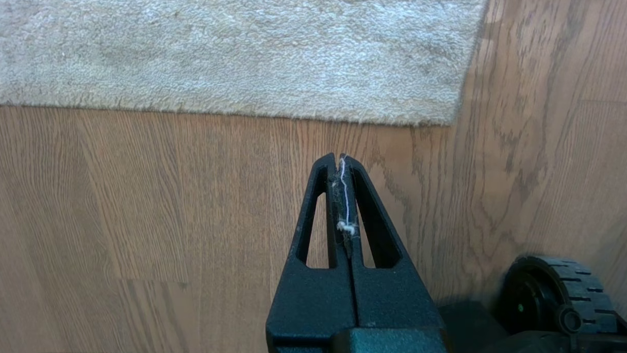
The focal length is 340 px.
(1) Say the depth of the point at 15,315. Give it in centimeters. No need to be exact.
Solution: Maybe 59 cm.
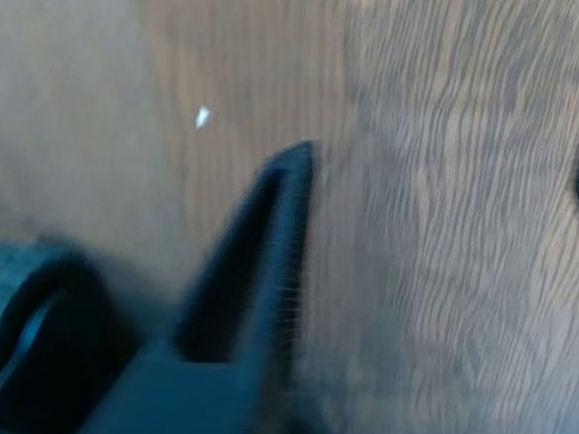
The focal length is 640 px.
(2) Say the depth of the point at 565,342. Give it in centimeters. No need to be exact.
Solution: Maybe 45 cm.
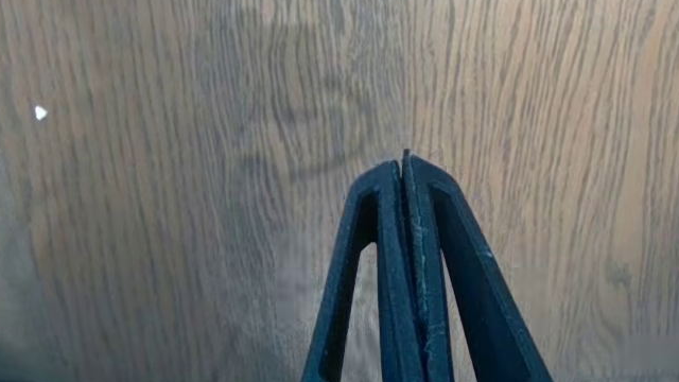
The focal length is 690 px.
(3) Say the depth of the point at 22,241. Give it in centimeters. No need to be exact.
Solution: Maybe 45 cm.
